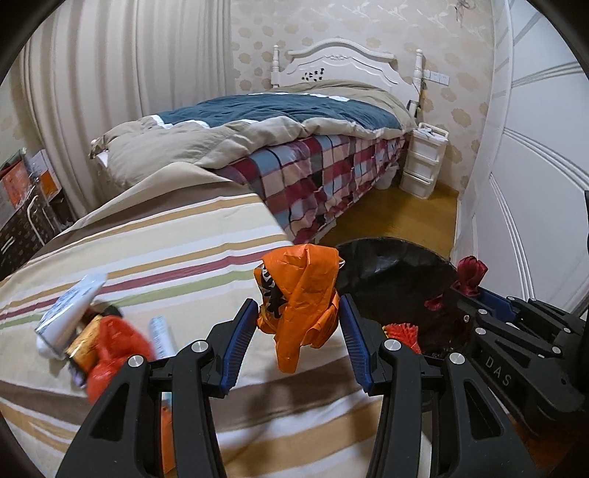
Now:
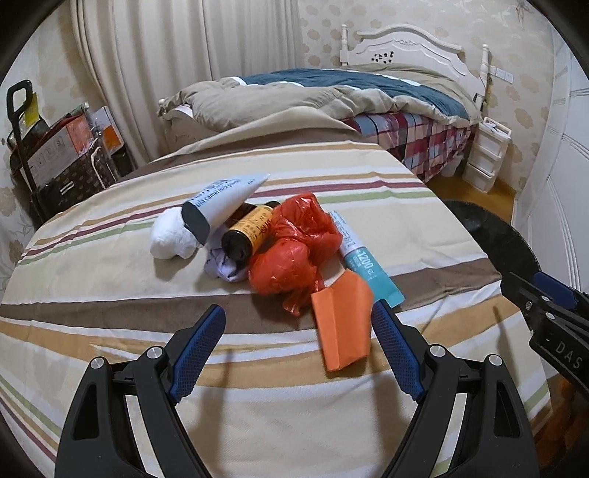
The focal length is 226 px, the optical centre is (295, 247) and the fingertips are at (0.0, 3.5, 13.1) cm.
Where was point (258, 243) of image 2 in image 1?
[89, 361]
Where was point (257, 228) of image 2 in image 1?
[85, 348]
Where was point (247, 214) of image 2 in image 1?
[88, 323]
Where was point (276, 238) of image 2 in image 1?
[98, 358]
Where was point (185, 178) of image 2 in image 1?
[74, 261]
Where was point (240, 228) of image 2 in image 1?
[73, 349]
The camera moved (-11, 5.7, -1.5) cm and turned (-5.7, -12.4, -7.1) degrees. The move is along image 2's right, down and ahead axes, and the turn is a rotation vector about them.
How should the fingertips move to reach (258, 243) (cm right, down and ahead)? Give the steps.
Same point in image 1: (89, 361)
Lens distortion: too large to triangulate
Depth by eye ≈ 14.7 cm
Right of the camera = (x − centre x) × depth ÷ focal length = (258 − 295) × 14.7 ÷ 226 = -2.4 cm
Down from the camera = (y − centre y) × depth ÷ focal length = (243 − 247) × 14.7 ÷ 226 = -0.3 cm
Offset = (right, down, depth) − fingertips = (-2.4, -0.3, 14.7) − (0.0, 3.5, 13.1) = (-2.4, -3.8, 1.6) cm
Between the fingers? no
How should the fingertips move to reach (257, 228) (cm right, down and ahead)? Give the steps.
Same point in image 1: (85, 348)
Lens distortion: too large to triangulate
Depth by eye ≈ 15.0 cm
Right of the camera = (x − centre x) × depth ÷ focal length = (257 − 295) × 15.0 ÷ 226 = -2.5 cm
Down from the camera = (y − centre y) × depth ÷ focal length = (228 − 247) × 15.0 ÷ 226 = -1.3 cm
Offset = (right, down, depth) − fingertips = (-2.5, -1.3, 15.0) − (0.0, 3.5, 13.1) = (-2.5, -4.8, 1.9) cm
Between the fingers? no
